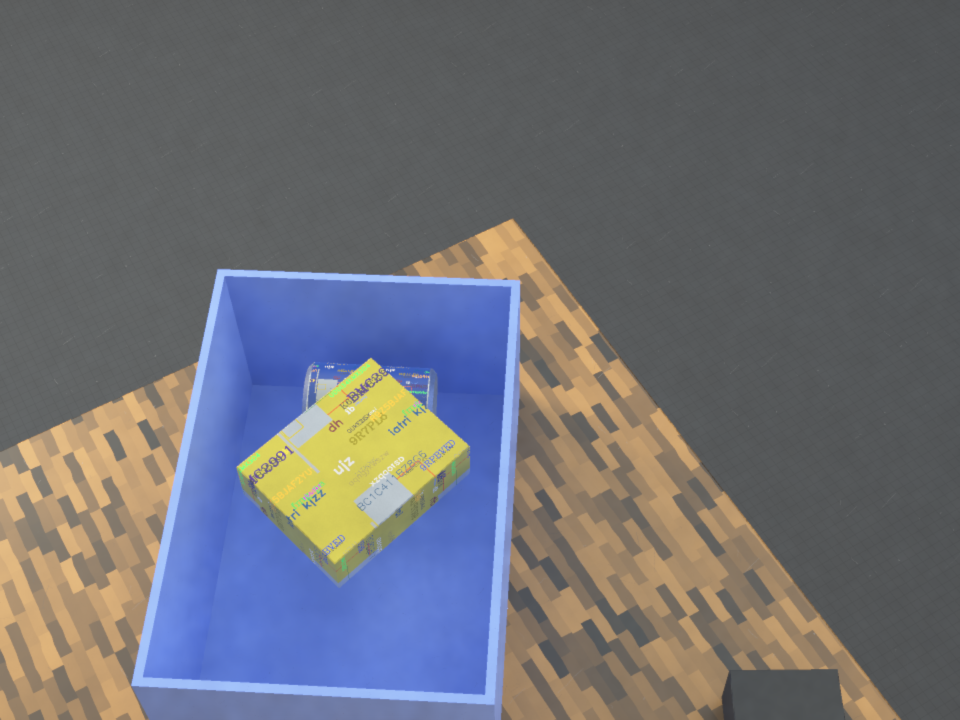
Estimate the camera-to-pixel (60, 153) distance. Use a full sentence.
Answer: The distance between the lens and pixel (60, 153) is 8.9 feet.
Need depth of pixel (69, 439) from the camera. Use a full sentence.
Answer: Along the camera's viewing axis, pixel (69, 439) is 4.6 feet out.
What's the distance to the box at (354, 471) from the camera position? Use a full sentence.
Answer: The distance between the lens and the box at (354, 471) is 3.8 feet.
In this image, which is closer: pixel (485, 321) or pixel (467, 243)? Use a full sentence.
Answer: Comparing pixel (485, 321) and pixel (467, 243), the smaller distance from the camera belongs to pixel (485, 321).
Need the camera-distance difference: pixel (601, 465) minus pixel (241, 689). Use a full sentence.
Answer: The depth of pixel (601, 465) exceeds that of pixel (241, 689) by 1.0 feet.
